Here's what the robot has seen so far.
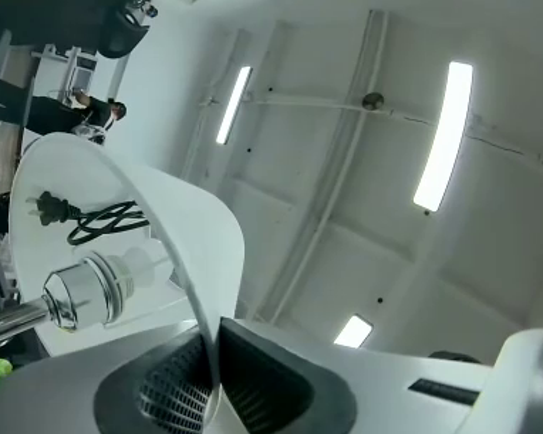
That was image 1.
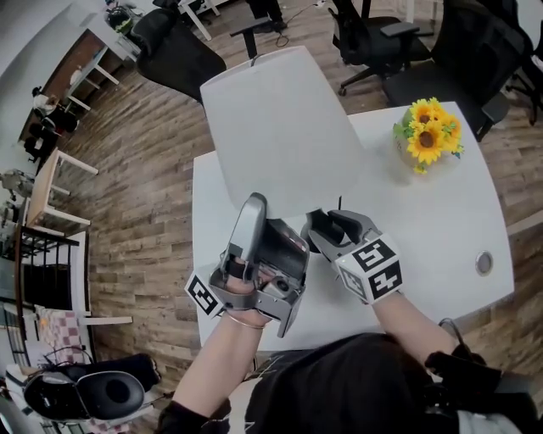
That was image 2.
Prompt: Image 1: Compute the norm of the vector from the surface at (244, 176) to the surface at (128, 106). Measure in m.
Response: 2.29 metres

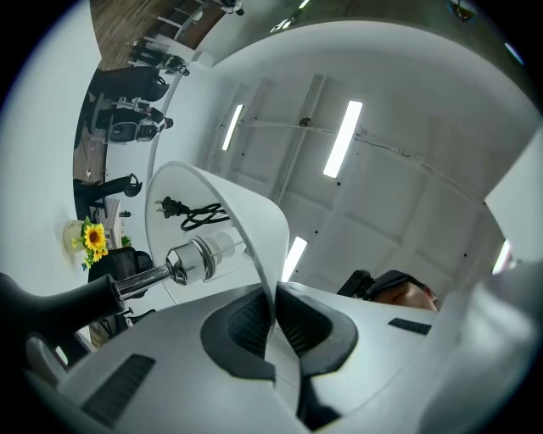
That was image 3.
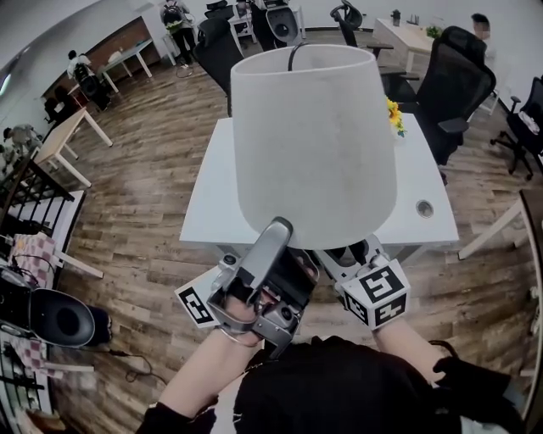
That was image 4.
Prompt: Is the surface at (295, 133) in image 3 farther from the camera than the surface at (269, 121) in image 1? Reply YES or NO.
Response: NO

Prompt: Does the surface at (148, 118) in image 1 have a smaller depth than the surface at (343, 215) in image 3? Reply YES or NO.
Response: NO

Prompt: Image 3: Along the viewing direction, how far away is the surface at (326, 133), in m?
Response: 2.19 metres

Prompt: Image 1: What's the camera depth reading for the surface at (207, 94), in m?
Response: 3.58 metres

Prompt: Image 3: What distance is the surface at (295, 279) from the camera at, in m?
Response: 2.82 metres

